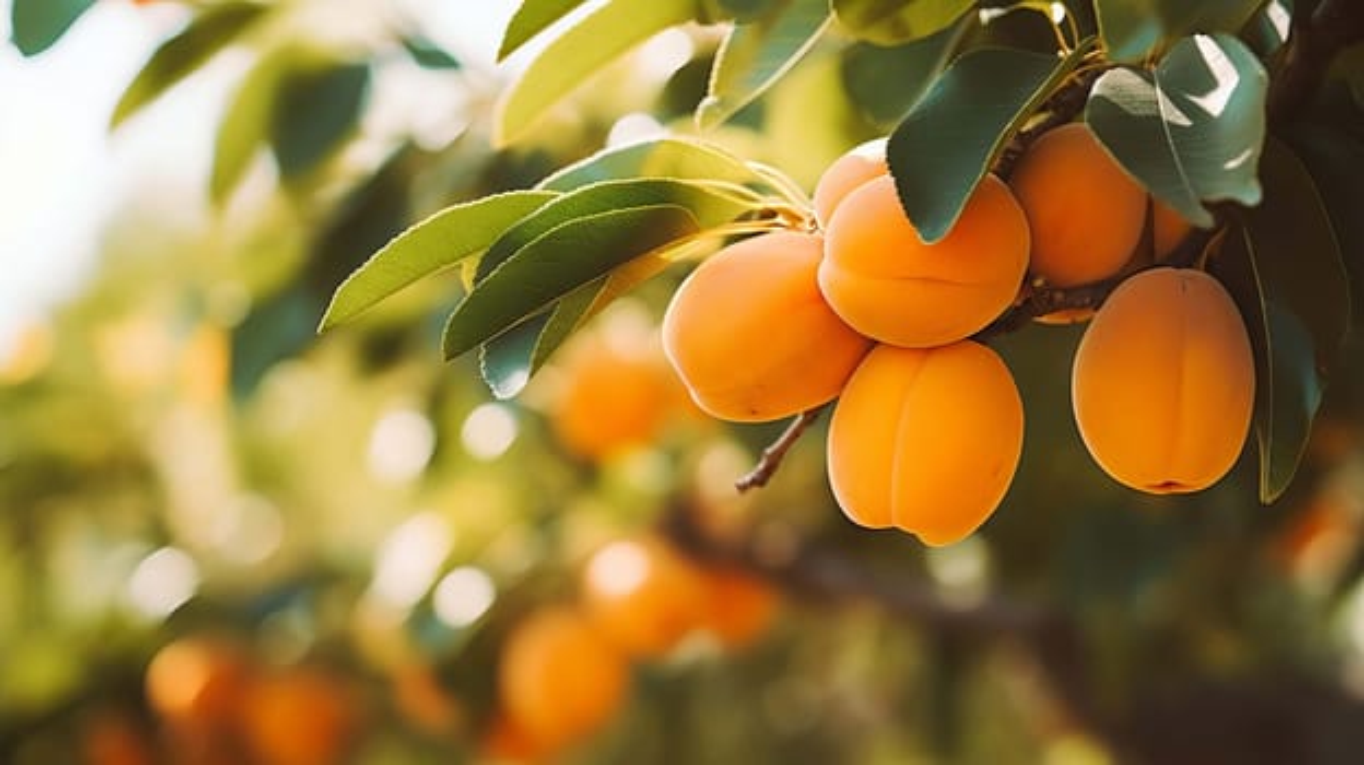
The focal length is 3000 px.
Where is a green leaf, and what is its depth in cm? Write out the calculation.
Location: (1286, 309)
Endpoints: (1277, 497), (1286, 151)
Apparent span = √((1286 - 1277)² + (497 - 151)²) = 346 px
True span ≈ 8.2 cm
Depth = focal length × true span / apparent span = 3000 × 8.2 / 346 = 71.1 cm
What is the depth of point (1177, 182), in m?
0.653
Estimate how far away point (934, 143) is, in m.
0.685
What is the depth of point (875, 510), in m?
0.708
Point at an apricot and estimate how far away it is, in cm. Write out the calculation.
Location: (1166, 381)
Endpoints: (1159, 492), (1172, 269)
Apparent span = √((1172 - 1159)² + (492 - 269)²) = 223 px
True span ≈ 5.1 cm
Depth = focal length × true span / apparent span = 3000 × 5.1 / 223 = 68.6 cm
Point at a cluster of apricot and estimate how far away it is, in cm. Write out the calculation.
Location: (930, 320)
Endpoints: (663, 328), (1249, 346)
Apparent span = √((1249 - 663)² + (346 - 328)²) = 586 px
True span ≈ 13.6 cm
Depth = focal length × true span / apparent span = 3000 × 13.6 / 586 = 69.6 cm
